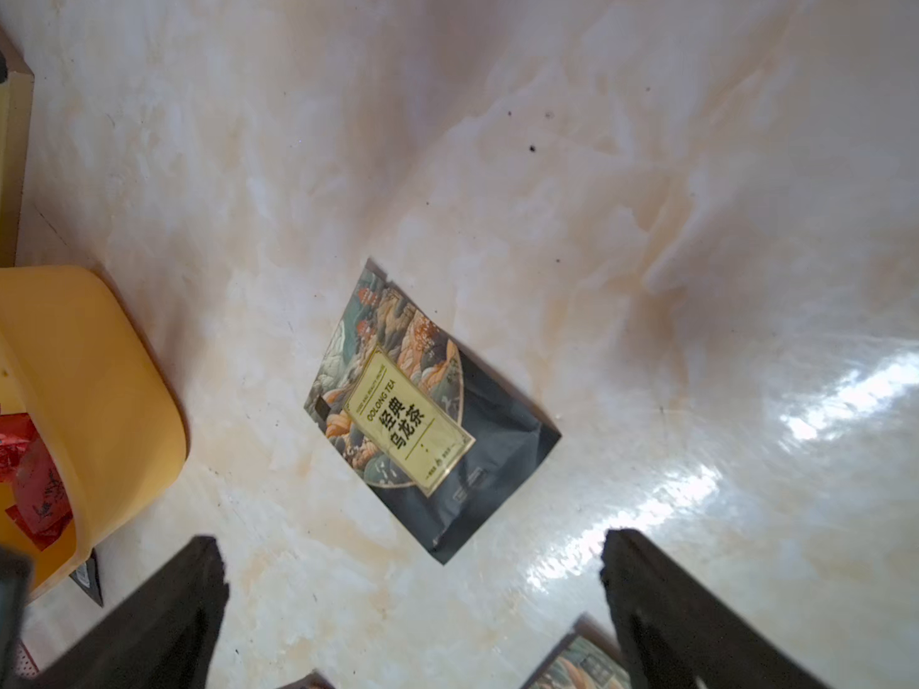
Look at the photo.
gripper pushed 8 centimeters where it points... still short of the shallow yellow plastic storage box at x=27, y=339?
Yep.
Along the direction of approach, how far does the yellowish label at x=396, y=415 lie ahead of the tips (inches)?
3.0 inches.
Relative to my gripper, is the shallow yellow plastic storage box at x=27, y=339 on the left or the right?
Left.
